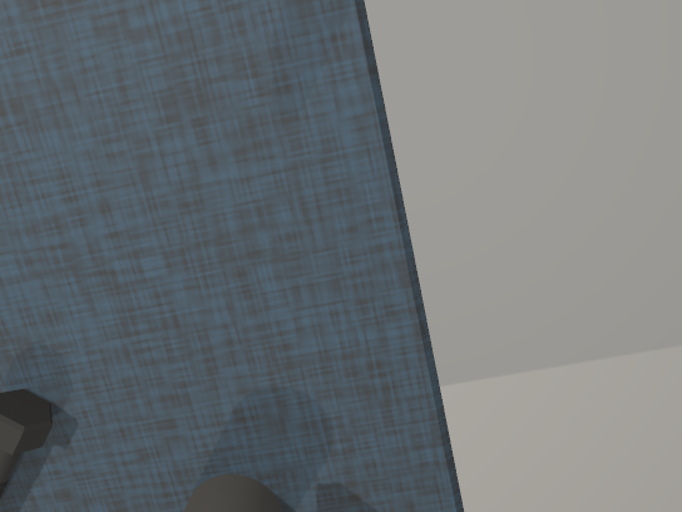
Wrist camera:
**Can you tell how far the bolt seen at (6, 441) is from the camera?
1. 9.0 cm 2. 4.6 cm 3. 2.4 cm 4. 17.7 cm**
4.

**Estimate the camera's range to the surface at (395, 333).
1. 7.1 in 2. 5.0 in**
1.

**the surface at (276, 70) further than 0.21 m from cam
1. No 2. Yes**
1.

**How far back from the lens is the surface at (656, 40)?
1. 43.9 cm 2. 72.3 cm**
2.

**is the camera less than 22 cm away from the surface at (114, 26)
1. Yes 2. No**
1.

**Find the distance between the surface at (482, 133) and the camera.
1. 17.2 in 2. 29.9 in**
2.

